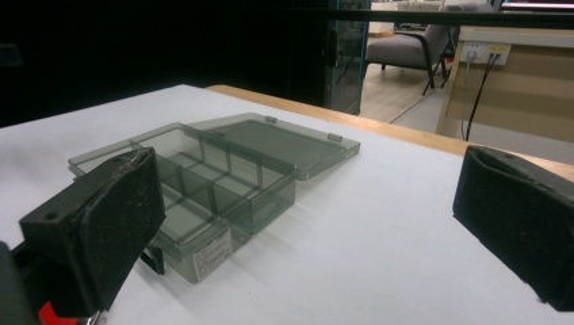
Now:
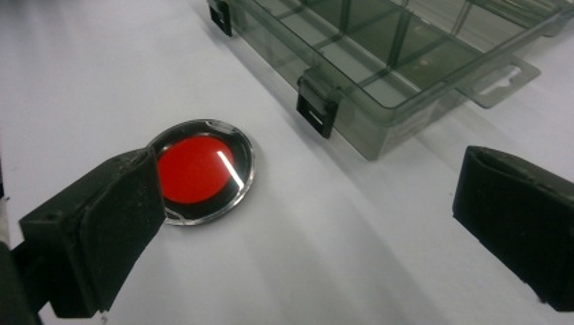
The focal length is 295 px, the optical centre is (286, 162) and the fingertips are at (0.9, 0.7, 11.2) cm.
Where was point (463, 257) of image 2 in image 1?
out of view
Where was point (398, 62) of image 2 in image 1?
[218, 211]
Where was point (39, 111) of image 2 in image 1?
out of view
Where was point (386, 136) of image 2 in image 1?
[194, 262]
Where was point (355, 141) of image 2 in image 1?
[185, 272]
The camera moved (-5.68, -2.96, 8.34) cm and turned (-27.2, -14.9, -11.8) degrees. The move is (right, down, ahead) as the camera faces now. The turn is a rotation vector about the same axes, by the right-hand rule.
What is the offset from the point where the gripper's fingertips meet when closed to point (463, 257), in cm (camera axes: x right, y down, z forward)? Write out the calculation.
Match in image 1: out of view, so can't triangulate
Depth ≈ 12.6 cm
Right of the camera = (x - centre x) * depth / focal length = (463 - 286) * 12.6 / 295 = 7.6 cm
Down from the camera = (y - centre y) * depth / focal length = (257 - 162) * 12.6 / 295 = 4.1 cm
Offset = (right, down, depth) - fingertips = (7.6, 4.1, 12.6) - (0.9, 0.7, 11.2) = (6.7, 3.4, 1.4) cm
If I closed now, would that point be between the fingertips? no
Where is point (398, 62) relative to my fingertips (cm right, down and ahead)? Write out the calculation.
Match in image 1: (218, 211)
Lens distortion: small
With the camera's turn undone = (218, 211) rotated by (27.2, 14.9, 11.8) degrees = (302, 61)
Disparity in x = 302 - 398 = -96 px
Pixels from centre = 302 - 286 = 16 px
Depth = (focal length * move right - pixels from centre * move ahead) / disparity = (295 * (-5.68) - 16 * 8.34) / (-96) = (-1675.6 - 133.44) / (-96) = -1809.04 / (-96) = 18.8 cm
Right of the camera = (x - centre x) * depth / focal length = (398 - 286) * 18.8 / 295 = 7.1 cm
Down from the camera = (y - centre y) * depth / focal length = (62 - 162) * 18.8 / 295 = -6.4 cm
Offset = (right, down, depth) - fingertips = (7.1, -6.4, 18.8) - (0.9, 0.7, 11.2) = (6.2, -7.1, 7.6) cm
If I closed now, would that point be between the fingertips? no
